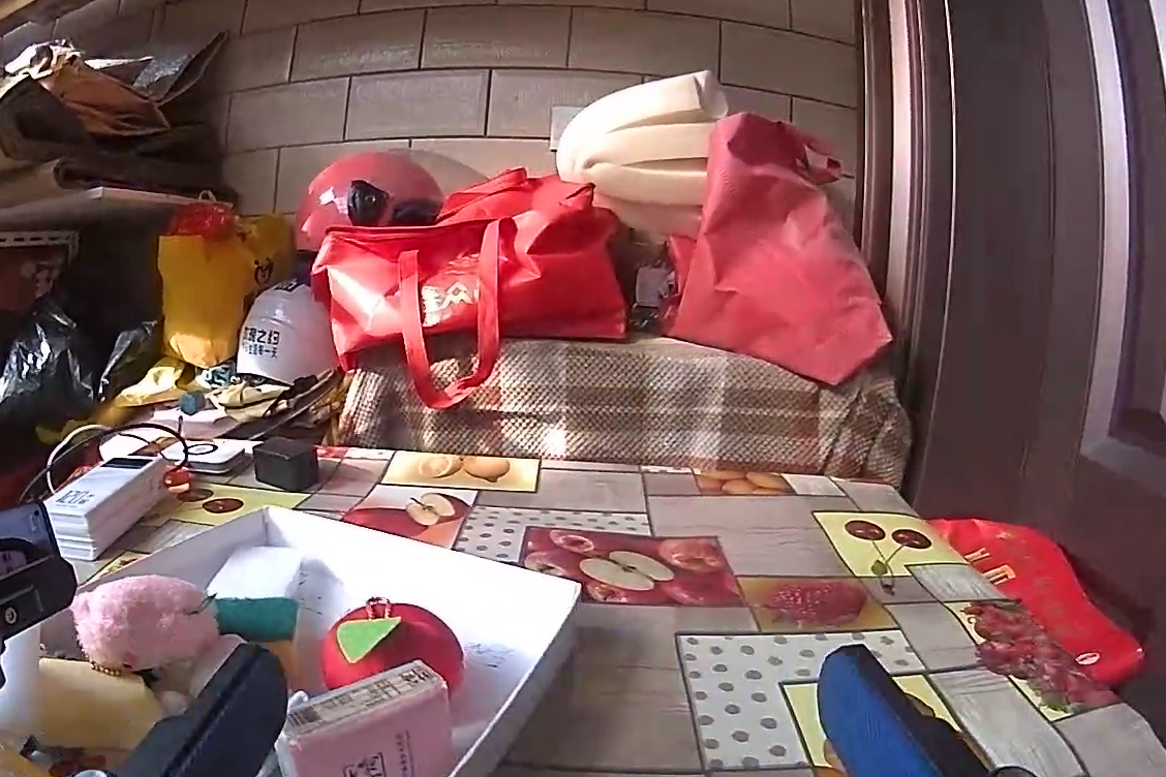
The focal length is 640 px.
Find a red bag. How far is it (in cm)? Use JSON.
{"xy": [516, 259], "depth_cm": 74.3}
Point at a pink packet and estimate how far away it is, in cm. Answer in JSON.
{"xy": [366, 745], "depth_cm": 21.7}
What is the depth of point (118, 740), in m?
0.203
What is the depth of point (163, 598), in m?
0.251
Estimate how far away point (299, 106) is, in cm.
102.8
